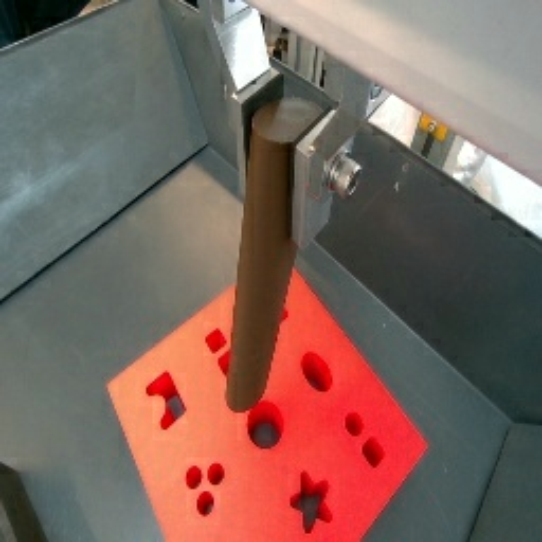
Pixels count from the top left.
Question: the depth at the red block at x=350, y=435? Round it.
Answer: 0.32 m.

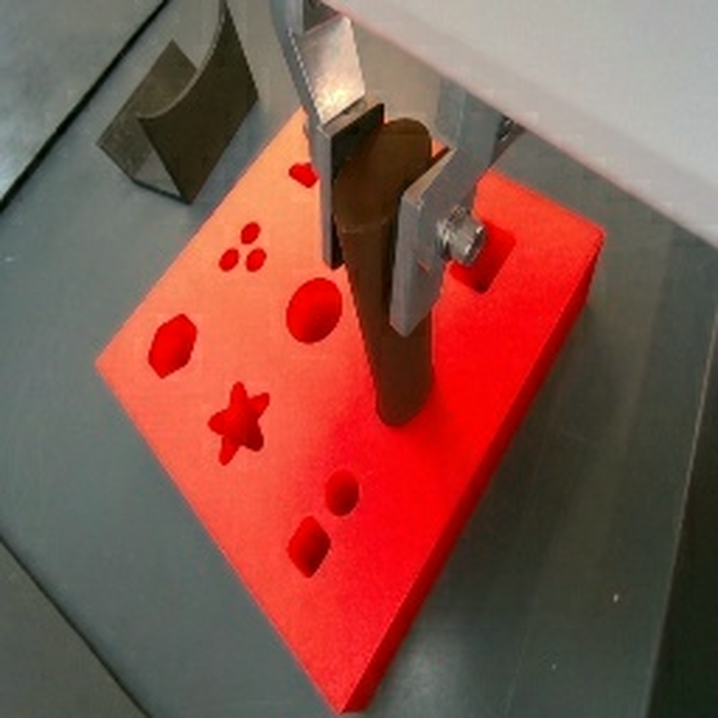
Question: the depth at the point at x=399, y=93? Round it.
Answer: 0.40 m.

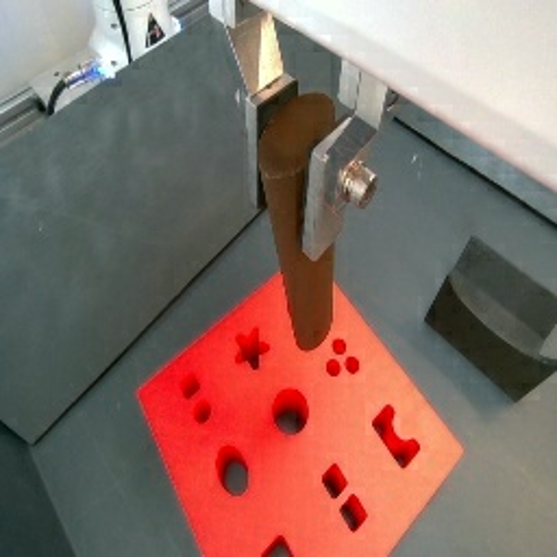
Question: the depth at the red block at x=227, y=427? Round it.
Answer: 0.33 m.

